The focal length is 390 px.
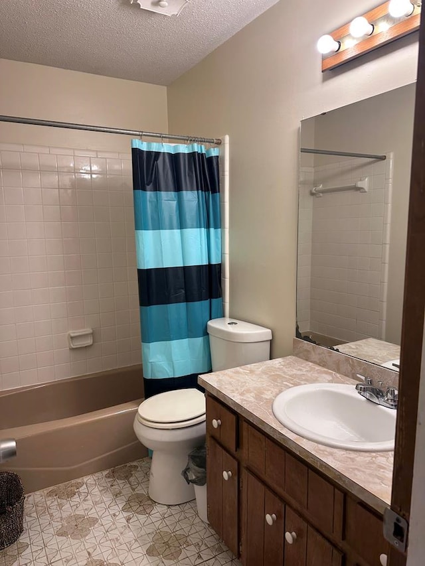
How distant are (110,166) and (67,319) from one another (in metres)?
1.19

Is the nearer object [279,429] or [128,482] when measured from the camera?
[279,429]

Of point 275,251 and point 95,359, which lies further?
point 95,359

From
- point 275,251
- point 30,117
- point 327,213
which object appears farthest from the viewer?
point 30,117

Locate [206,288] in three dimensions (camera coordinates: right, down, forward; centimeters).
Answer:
(-4, 4, 244)

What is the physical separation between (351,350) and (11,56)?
2.69m

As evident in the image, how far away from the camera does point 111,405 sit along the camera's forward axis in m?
3.05

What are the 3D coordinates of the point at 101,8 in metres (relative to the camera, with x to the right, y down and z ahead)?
(-0.56, -1.39, 2.00)

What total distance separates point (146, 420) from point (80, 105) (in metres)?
2.22

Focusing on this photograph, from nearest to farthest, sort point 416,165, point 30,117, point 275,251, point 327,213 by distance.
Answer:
1. point 416,165
2. point 327,213
3. point 275,251
4. point 30,117

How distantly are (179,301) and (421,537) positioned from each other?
191 cm

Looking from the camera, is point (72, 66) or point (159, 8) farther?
point (72, 66)

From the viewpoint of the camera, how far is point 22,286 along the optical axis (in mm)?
2752

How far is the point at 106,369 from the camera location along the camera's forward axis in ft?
10.2

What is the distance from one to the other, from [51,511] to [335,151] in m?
2.25

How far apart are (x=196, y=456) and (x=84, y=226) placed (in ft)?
5.90

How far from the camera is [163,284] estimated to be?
2.29m

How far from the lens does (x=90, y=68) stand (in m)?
2.74

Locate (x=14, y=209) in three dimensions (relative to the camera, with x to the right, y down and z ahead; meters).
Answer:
(-1.34, -0.50, 2.67)

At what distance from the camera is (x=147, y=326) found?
7.52 feet

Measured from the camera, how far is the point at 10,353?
275 cm

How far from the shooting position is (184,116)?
291cm

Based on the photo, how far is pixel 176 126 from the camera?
3.04 metres
